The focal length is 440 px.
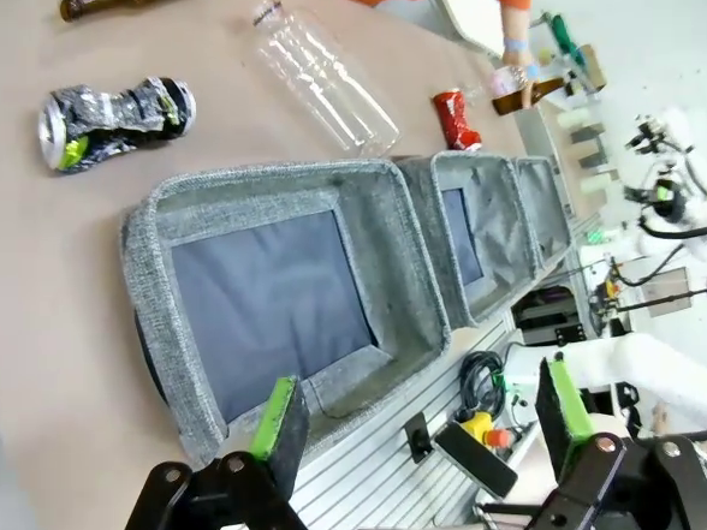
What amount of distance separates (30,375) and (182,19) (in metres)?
0.376

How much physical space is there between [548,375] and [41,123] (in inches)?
13.57

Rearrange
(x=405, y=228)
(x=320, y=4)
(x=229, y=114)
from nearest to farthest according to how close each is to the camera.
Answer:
(x=229, y=114)
(x=405, y=228)
(x=320, y=4)

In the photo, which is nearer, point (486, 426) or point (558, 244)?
point (486, 426)

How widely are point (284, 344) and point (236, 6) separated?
39.9 centimetres

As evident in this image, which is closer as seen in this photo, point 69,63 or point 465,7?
point 69,63

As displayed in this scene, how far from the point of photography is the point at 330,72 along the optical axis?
0.552 metres

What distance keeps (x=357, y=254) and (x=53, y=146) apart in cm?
33.5

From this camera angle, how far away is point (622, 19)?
257.1cm

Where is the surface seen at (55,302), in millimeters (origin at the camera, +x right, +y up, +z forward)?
(-219, -28, 268)

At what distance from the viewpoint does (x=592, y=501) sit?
68mm

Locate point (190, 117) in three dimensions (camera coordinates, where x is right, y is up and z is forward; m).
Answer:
(-0.134, 0.122, 0.328)

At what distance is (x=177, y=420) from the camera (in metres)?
0.288

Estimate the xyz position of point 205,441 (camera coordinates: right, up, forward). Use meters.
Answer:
(-0.103, -0.123, 0.275)

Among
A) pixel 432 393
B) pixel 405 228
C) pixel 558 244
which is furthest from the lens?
pixel 558 244

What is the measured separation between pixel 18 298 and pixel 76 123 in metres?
0.134

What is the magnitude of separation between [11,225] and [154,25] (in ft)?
0.815

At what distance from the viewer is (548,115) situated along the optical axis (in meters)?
1.778

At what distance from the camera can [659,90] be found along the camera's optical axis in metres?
2.577

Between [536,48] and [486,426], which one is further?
[536,48]

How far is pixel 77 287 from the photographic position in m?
0.282

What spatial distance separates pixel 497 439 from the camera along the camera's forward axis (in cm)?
78.8

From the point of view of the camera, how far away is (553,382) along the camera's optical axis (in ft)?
0.386
